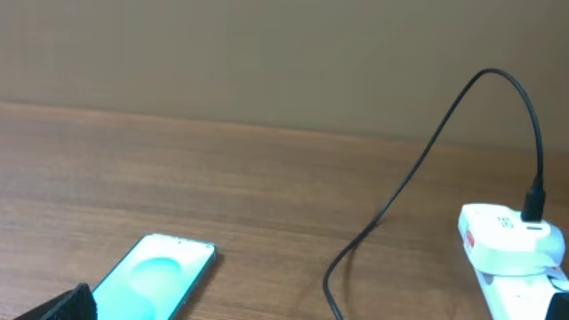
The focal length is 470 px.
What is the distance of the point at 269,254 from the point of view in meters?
0.407

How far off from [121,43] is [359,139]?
1.146 feet

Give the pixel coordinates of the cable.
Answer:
(329,279)

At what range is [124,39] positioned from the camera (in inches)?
25.30

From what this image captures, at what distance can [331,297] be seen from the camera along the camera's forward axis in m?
0.359

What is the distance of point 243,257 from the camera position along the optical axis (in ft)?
1.323

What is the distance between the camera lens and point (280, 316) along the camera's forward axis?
34.5 centimetres

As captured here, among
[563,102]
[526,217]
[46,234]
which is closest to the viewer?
[526,217]

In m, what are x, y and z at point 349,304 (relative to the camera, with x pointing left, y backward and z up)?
(-0.050, -0.353, -0.110)

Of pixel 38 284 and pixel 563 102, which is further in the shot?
pixel 563 102

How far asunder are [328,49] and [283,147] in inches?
5.45

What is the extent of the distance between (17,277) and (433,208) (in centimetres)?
37.4

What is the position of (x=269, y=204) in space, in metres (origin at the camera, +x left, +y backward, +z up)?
(0.014, -0.478, -0.045)

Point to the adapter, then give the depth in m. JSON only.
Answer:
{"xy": [507, 238], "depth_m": 0.339}

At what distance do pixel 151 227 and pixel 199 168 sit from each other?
0.380ft

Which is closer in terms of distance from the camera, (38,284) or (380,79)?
(38,284)

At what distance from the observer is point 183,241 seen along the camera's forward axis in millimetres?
406

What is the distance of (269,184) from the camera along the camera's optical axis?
1.683 ft

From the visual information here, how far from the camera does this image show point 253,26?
600mm
